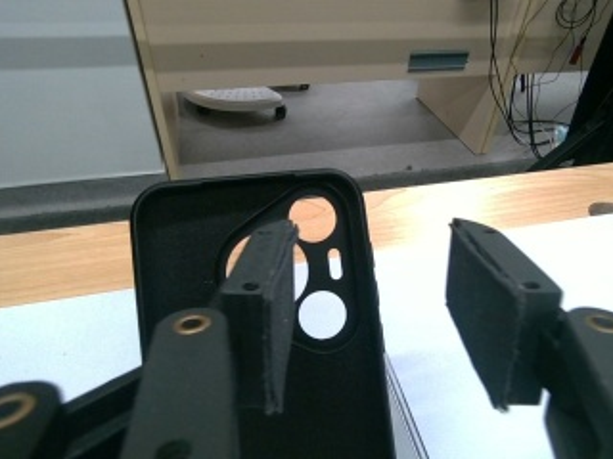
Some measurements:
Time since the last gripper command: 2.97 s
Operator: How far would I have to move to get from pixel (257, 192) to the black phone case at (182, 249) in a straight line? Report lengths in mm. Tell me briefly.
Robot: About 33 millimeters, straight-line.
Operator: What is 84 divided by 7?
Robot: It is 12
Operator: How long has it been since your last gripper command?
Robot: It has been 2.97 s since the last gripper command.
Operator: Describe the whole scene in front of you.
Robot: Your dark gripper fingers are open over a table with a white surface and a wood-look edge, and a black phone case stands upright near the left finger. Behind the table there is a grey floor, a beige desk or panel, and some loose cables at the upper right.
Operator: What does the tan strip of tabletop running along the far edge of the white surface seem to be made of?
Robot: It seems to be made of light-coloured wood or a wood-look laminate.
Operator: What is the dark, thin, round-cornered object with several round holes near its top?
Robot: A black phone case
